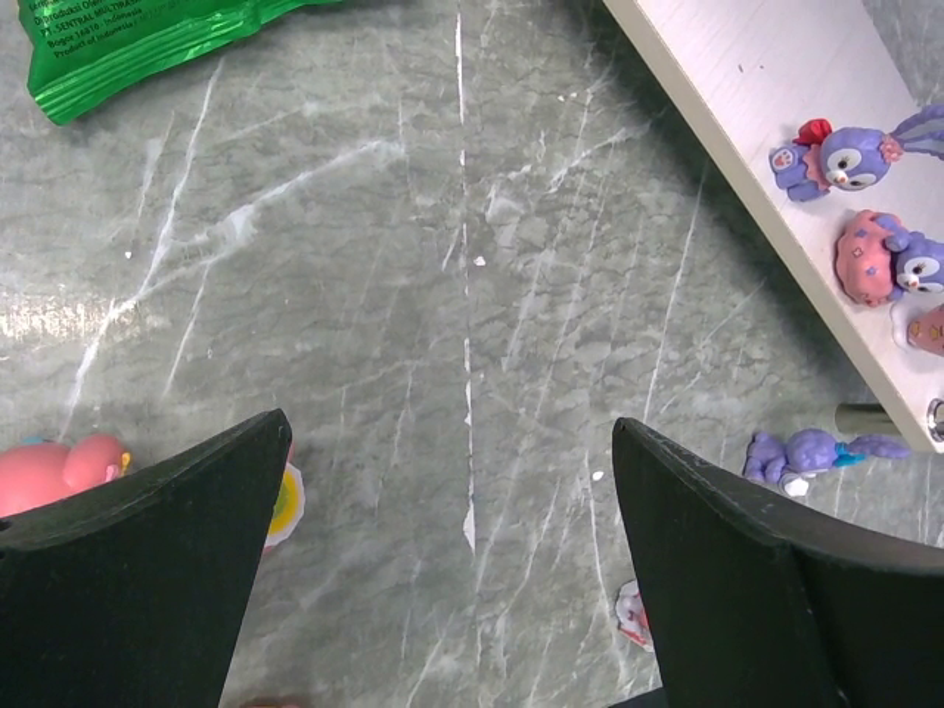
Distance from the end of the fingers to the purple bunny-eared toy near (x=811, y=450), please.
12.4 in

